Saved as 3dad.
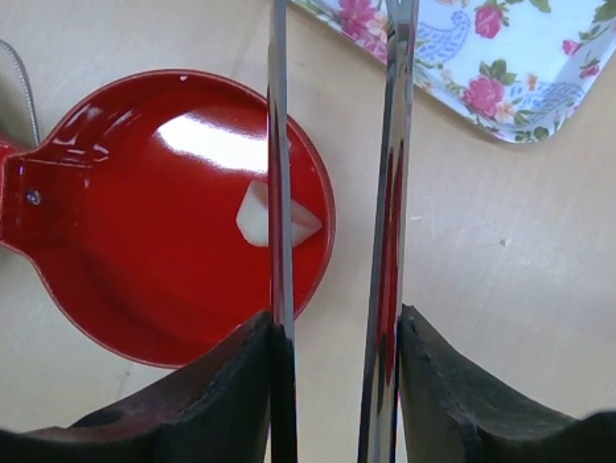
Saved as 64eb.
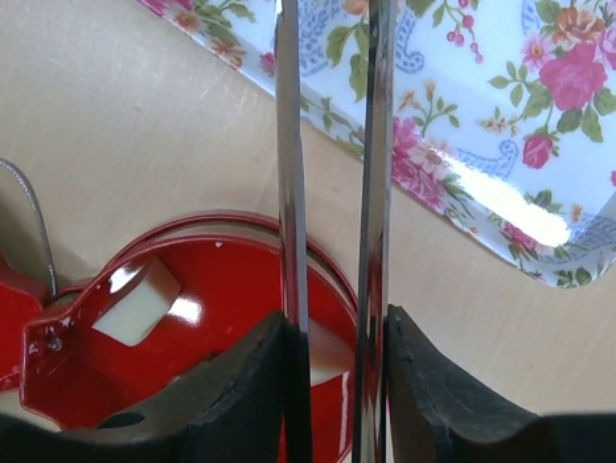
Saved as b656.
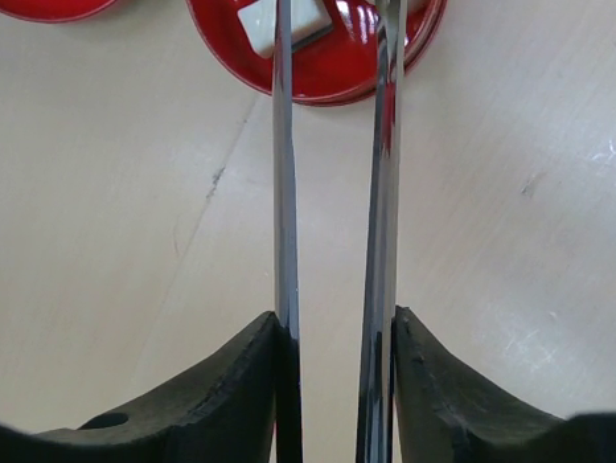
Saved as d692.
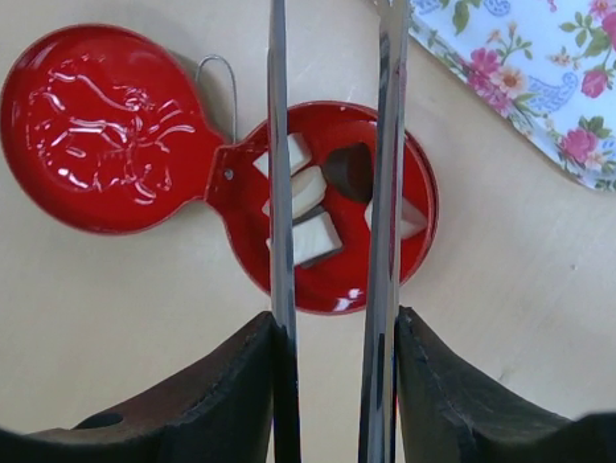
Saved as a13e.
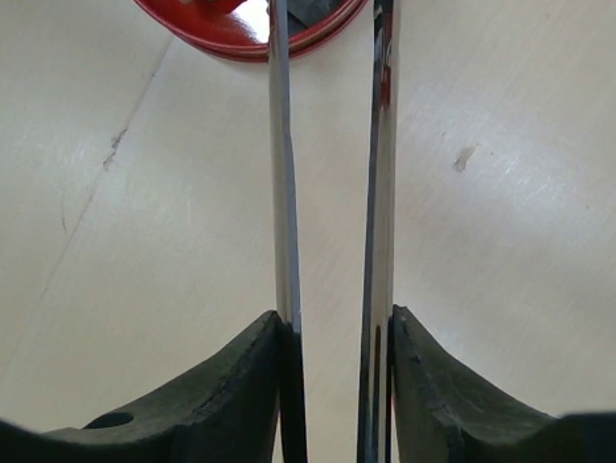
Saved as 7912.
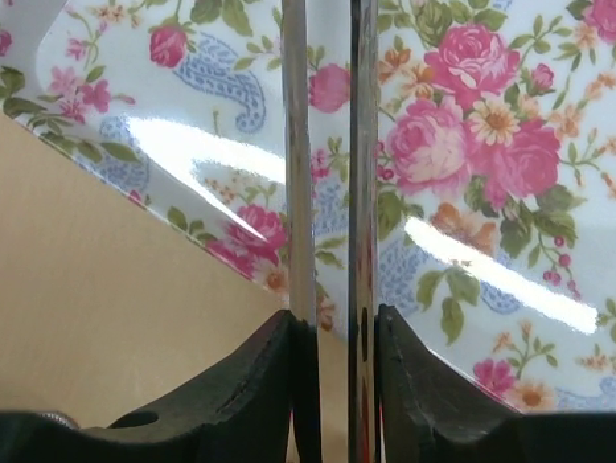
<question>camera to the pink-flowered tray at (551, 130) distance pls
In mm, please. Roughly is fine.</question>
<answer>172</answer>
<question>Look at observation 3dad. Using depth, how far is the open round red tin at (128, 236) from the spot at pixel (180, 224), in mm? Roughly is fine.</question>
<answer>22</answer>
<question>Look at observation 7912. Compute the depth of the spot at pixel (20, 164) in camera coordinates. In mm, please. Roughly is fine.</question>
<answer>179</answer>
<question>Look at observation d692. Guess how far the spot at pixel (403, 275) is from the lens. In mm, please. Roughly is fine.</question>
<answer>274</answer>
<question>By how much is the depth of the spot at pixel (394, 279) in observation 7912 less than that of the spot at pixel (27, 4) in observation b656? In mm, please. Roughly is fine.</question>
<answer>85</answer>
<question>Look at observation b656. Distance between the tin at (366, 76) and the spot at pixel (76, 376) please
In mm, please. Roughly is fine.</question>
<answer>265</answer>
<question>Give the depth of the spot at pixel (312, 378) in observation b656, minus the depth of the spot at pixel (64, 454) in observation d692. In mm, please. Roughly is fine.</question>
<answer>250</answer>
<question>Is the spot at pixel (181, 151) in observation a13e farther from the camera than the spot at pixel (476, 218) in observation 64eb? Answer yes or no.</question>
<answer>yes</answer>
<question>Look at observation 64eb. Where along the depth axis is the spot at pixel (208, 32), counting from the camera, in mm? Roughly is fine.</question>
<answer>181</answer>
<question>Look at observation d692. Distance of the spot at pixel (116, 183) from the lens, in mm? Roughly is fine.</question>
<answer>310</answer>
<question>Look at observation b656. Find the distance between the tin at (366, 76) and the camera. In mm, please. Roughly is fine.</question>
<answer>240</answer>
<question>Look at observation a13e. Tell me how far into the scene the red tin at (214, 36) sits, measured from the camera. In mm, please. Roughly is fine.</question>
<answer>211</answer>
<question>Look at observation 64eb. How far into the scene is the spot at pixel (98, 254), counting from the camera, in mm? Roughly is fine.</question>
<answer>208</answer>
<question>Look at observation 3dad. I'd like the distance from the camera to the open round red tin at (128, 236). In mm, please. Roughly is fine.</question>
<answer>227</answer>
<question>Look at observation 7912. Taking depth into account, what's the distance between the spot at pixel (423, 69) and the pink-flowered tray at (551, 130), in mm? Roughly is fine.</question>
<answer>48</answer>
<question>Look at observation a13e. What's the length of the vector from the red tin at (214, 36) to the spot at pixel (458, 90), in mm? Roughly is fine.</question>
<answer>106</answer>
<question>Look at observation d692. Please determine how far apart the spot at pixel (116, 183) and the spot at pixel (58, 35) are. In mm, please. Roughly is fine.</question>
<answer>81</answer>
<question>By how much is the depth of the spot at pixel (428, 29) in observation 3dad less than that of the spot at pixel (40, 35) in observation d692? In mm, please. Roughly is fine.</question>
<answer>123</answer>
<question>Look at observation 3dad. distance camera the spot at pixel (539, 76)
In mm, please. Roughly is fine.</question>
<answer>217</answer>
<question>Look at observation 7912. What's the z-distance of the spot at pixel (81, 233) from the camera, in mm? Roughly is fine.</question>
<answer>180</answer>
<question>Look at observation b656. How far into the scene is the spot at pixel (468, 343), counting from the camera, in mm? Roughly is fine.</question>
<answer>262</answer>
